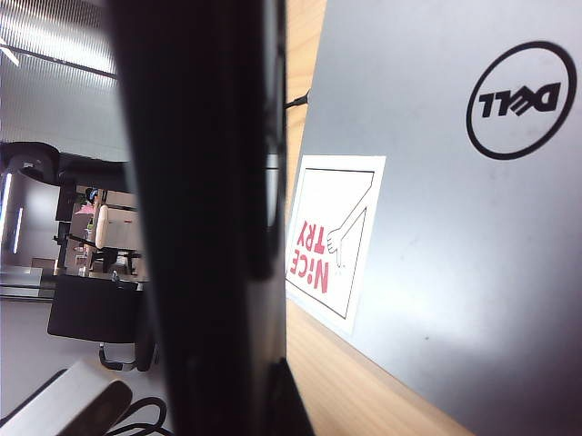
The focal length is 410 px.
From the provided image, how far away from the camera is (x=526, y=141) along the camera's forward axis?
0.446ft

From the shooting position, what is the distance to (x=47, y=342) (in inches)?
112.32

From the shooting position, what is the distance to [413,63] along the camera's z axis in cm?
19.2

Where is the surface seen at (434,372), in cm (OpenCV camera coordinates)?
(5.2, 5.9, 15.7)

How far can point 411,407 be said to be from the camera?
0.629 ft

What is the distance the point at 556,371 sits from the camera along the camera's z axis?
11.8 cm

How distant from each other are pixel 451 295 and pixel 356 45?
15.4 cm

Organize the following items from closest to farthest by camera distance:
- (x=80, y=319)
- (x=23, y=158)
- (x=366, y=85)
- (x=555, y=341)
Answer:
(x=555, y=341) < (x=366, y=85) < (x=23, y=158) < (x=80, y=319)

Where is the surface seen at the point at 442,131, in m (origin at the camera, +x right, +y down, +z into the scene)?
(0.060, -0.035, 0.170)

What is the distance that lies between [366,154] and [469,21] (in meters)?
0.07

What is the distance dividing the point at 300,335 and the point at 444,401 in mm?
150

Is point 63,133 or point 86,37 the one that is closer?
point 86,37

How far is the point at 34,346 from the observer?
9.145 ft

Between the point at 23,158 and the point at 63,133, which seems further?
the point at 63,133

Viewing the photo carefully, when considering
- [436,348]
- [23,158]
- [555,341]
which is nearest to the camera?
[555,341]

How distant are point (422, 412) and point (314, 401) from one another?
97 mm

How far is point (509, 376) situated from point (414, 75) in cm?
13.0

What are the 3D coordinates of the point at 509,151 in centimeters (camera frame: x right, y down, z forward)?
(7.2, -2.2, 14.1)

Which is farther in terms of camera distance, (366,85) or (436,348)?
(366,85)

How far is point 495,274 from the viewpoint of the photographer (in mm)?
140

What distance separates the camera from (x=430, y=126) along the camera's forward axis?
176 mm

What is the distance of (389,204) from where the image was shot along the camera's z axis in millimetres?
193

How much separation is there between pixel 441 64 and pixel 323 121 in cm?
9.8
